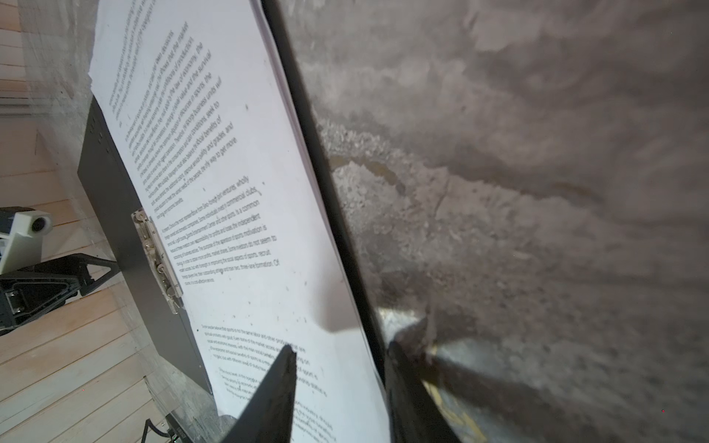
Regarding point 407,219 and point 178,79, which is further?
point 178,79

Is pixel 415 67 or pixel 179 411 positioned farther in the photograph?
pixel 179 411

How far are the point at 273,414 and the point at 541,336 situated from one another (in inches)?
2.81

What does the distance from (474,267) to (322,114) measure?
64 millimetres

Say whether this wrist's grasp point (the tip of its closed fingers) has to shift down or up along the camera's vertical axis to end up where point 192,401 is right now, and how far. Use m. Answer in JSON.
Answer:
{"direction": "down", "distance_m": 0.205}

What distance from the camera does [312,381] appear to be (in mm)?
130

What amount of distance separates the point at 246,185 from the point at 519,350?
0.11m

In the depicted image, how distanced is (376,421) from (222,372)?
0.17m

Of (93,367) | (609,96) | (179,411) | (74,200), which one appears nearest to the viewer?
(609,96)

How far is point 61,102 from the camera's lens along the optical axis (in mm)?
323

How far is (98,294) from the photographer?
678 mm

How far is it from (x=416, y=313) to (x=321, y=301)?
4.2cm

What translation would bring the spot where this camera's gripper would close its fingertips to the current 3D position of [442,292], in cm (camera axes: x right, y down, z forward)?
(3.3, -2.9, -1.8)

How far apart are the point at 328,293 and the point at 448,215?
0.192 ft

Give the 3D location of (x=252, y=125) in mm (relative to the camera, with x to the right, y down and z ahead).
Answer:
(-34, -34, 98)

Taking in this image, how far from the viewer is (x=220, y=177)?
0.12 metres

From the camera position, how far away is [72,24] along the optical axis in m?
0.21

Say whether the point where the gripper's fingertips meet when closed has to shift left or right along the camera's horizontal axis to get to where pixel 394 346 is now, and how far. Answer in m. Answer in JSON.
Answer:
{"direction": "right", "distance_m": 0.021}

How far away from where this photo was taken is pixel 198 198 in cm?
14.6

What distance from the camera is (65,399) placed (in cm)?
62.2

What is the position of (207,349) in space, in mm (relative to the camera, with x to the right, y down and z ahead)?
(-118, 112, 224)

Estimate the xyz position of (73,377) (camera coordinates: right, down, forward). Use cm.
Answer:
(-68.1, 38.8, 63.5)

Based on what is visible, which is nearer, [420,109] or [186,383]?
[420,109]

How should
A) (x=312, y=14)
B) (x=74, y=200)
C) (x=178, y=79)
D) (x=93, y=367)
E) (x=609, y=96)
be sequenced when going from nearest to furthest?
(x=609, y=96), (x=312, y=14), (x=178, y=79), (x=74, y=200), (x=93, y=367)

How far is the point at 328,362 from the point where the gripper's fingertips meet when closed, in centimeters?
2.7

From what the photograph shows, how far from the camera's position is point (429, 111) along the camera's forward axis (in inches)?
2.51

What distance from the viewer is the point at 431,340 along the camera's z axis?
0.08 metres
